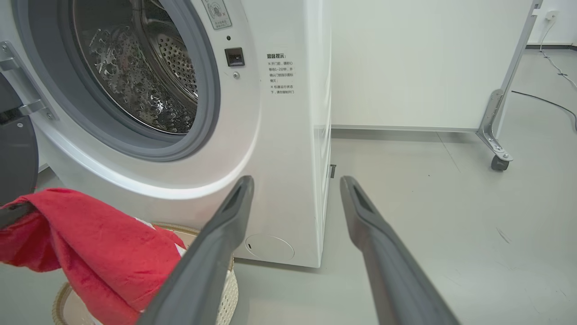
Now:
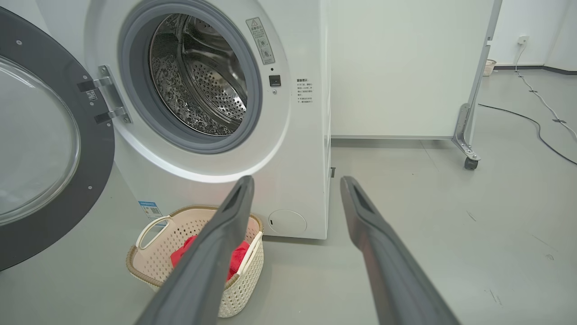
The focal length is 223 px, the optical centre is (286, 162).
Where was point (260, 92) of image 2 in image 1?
[215, 75]
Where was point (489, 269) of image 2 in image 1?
[528, 313]
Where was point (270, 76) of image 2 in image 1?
[227, 50]
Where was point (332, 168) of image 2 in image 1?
[332, 165]
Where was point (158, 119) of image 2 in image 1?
[91, 114]
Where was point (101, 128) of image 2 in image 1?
[10, 130]
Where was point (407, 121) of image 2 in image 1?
[424, 109]
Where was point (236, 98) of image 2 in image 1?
hidden
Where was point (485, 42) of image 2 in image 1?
[530, 12]
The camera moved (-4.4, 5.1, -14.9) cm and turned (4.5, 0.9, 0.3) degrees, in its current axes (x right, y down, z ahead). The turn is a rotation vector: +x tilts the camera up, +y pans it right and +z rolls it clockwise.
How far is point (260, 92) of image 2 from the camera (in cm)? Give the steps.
Match in image 1: (215, 75)
Lens distortion: small
Without the rotation = (215, 75) rotated by (-4.5, -0.9, -0.3) degrees = (213, 95)
Disparity in x = 213 − 260 = -47 px
Pixels from centre = 213 − 286 = -73 px
Depth = (focal length × move right − pixels from centre × move ahead) ÷ disparity = (223 × (-4.4) − (-73) × (-14.9)) ÷ (-47) = (-981.2 − 1087.7) ÷ (-47) = -2068.9 ÷ (-47) = 44.0 cm
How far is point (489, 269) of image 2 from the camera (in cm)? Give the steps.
Match in image 1: (528, 313)
Lens distortion: too large to triangulate
Estimated depth ≈ 50.7 cm
